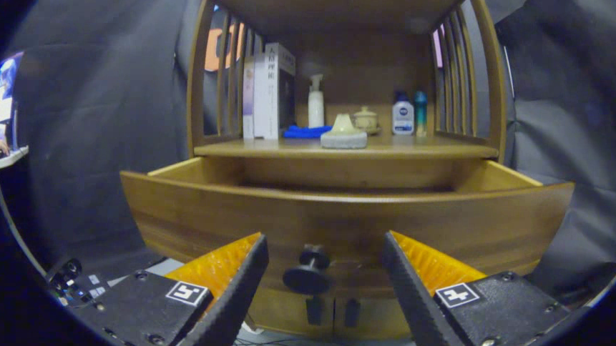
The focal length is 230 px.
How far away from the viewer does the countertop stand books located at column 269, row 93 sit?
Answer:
52.3 cm
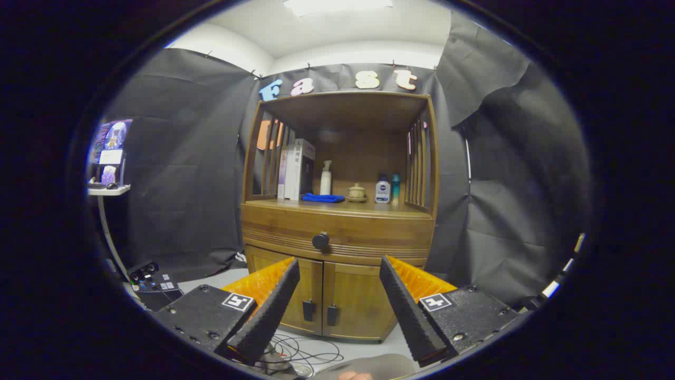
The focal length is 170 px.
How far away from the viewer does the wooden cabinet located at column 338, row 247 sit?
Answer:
40.9 cm
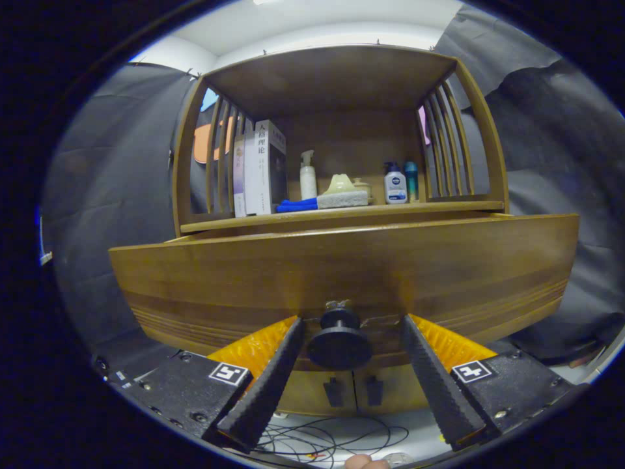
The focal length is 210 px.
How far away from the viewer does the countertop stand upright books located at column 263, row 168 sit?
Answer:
47.0 cm
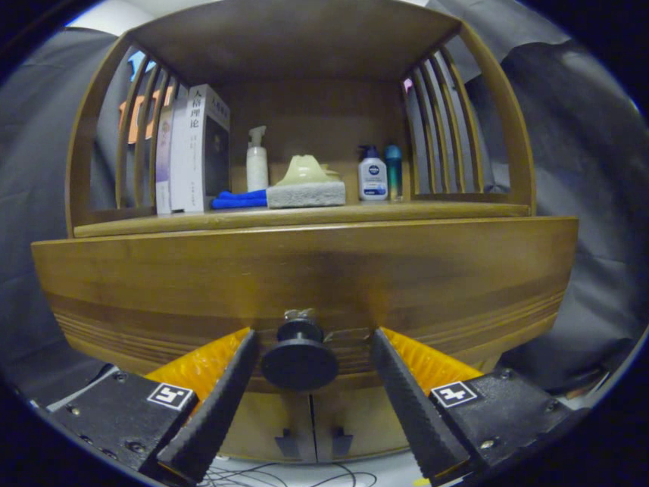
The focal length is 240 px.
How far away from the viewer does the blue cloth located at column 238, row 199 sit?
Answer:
37.5 cm
